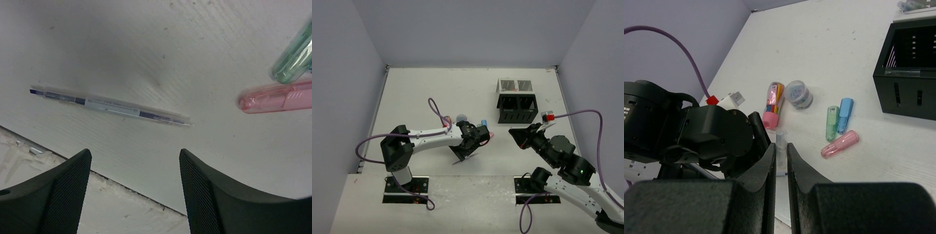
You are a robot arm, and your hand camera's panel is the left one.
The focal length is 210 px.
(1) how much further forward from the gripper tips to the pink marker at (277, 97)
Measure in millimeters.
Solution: Roughly 62 millimeters ahead of the tips.
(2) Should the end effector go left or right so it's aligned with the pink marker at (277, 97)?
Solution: Right, that's it.
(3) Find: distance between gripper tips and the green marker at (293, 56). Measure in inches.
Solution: It measures 6.0 inches.
